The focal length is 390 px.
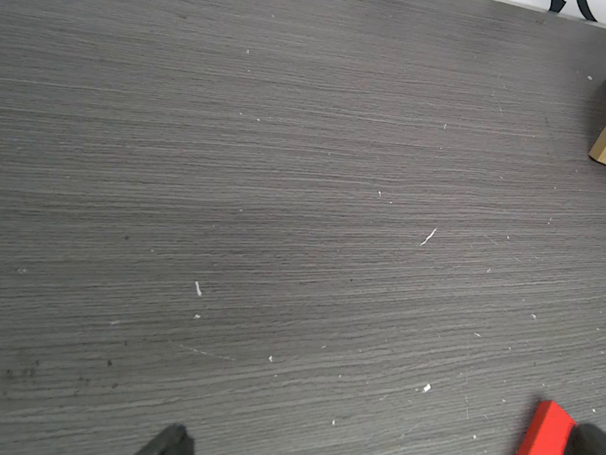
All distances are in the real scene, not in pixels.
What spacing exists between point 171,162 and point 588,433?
31.0 cm

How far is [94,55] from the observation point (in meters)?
0.359

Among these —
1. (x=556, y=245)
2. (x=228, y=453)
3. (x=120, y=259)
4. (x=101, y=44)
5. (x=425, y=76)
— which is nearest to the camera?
(x=228, y=453)

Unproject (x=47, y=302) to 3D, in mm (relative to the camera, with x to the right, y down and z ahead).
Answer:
(-153, 43, 273)

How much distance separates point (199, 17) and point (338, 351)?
32.0 cm

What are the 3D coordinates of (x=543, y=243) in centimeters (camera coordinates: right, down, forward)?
(23.4, 1.4, 34.1)

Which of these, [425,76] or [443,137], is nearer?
[443,137]

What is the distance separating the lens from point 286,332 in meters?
0.281

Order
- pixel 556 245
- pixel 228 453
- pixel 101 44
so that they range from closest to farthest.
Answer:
pixel 228 453
pixel 556 245
pixel 101 44

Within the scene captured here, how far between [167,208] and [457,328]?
23.9 cm

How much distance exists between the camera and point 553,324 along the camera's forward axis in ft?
1.009

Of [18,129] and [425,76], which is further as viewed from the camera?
[425,76]

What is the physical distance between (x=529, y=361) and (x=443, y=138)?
212mm

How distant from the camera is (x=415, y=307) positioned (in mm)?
299

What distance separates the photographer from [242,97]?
0.363 m

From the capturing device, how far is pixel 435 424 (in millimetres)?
265

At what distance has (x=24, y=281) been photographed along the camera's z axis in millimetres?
277

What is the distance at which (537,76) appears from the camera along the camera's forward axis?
44.6 cm

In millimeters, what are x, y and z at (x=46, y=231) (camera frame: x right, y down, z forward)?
(-164, 3, 292)

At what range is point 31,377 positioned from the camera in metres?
0.255

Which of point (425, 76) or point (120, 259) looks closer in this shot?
point (120, 259)

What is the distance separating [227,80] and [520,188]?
30.0cm

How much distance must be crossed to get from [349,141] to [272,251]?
0.412ft
